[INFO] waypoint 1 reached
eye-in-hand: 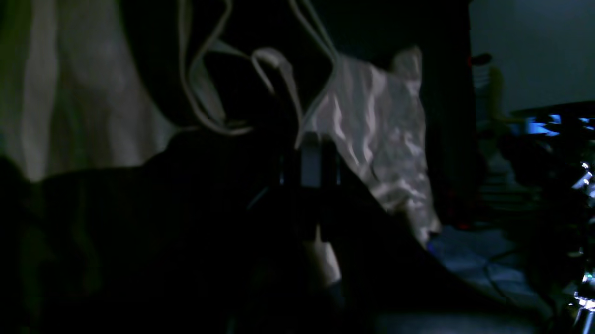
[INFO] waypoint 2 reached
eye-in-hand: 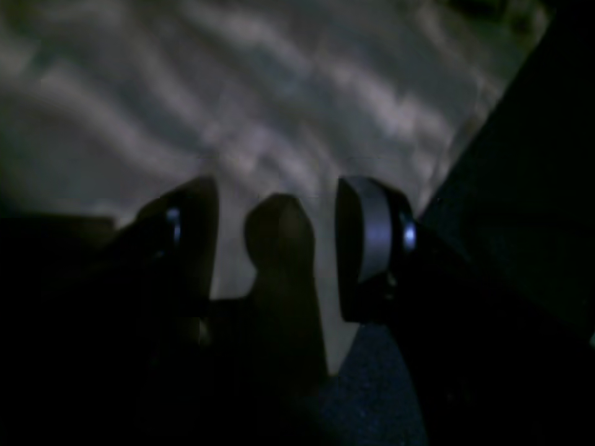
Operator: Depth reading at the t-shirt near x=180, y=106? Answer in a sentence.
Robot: The t-shirt near x=180, y=106 sits 6 inches from the camera.
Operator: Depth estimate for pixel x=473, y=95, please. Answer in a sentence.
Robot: From where the picture was taken, pixel x=473, y=95 is about 8 inches away.
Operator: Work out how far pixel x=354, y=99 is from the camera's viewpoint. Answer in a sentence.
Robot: Relative to the camera, pixel x=354, y=99 sits at a depth of 7 inches.
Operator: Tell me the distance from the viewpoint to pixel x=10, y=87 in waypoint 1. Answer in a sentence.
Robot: Relative to the camera, pixel x=10, y=87 in waypoint 1 sits at a depth of 4 inches.
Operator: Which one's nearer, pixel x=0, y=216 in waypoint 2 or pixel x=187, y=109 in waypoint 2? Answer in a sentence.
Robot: Of pixel x=0, y=216 in waypoint 2 and pixel x=187, y=109 in waypoint 2, the one in front from the camera's view is pixel x=0, y=216 in waypoint 2.
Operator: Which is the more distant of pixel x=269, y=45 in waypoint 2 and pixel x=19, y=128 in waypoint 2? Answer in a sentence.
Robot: Of pixel x=269, y=45 in waypoint 2 and pixel x=19, y=128 in waypoint 2, the one farther from the camera is pixel x=269, y=45 in waypoint 2.
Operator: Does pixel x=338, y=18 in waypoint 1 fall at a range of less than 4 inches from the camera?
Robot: Nope
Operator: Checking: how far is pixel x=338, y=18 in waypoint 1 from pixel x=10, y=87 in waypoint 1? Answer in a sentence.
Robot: The straight-line distance between pixel x=338, y=18 in waypoint 1 and pixel x=10, y=87 in waypoint 1 is 10 inches.
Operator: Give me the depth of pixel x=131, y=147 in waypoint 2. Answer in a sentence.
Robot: The distance from the camera to pixel x=131, y=147 in waypoint 2 is 5 inches.
